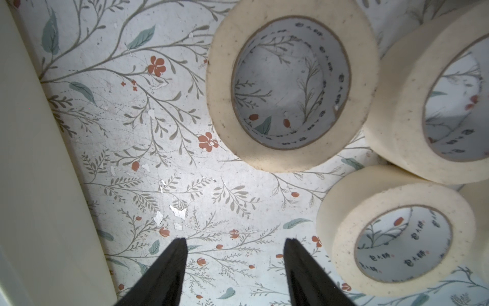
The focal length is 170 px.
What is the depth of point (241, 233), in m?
0.198
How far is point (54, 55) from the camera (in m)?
0.150
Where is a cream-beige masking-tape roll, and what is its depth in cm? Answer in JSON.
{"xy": [291, 82], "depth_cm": 15.1}
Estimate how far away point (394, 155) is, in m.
0.136
